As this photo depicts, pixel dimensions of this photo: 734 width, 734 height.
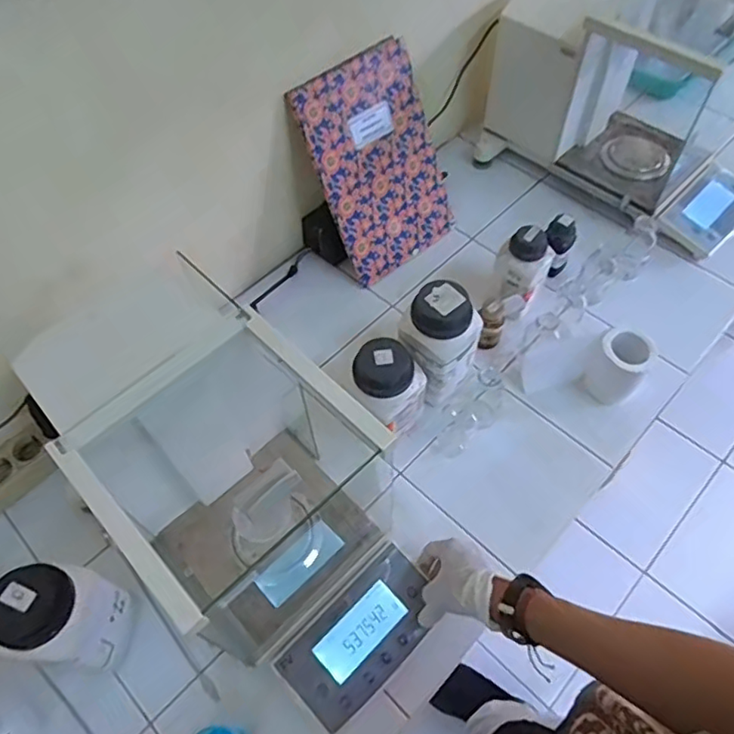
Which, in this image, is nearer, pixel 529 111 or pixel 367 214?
pixel 367 214

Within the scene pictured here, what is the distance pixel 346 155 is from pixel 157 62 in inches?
10.86

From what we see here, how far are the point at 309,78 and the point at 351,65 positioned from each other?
0.232ft

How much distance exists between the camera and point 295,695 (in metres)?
0.616

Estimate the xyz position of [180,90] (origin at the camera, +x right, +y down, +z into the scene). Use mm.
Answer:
(-254, -376, 800)

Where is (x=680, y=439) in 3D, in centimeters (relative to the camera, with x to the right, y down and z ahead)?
(85.7, 19.9, 160.6)

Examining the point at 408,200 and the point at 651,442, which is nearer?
the point at 408,200

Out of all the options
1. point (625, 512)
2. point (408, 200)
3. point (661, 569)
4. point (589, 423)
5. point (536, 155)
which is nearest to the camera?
point (589, 423)

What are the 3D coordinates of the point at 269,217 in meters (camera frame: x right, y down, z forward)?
(-0.150, -0.229, 0.903)

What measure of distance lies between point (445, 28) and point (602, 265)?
0.495m

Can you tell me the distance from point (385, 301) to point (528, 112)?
1.370 feet

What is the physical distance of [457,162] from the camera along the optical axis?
1109 mm

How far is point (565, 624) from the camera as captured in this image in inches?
19.35

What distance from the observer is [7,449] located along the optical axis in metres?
0.778

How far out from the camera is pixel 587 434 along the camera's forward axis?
837 mm

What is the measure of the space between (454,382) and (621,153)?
561 millimetres

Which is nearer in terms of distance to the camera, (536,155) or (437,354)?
(437,354)

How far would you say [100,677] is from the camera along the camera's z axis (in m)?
0.667

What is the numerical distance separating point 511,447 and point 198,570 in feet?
1.425

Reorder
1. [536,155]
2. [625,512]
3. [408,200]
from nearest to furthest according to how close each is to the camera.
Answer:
[408,200] < [536,155] < [625,512]

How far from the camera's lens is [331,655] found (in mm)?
638

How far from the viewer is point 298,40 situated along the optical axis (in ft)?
2.565

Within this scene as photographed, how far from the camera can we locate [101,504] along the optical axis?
1.522ft
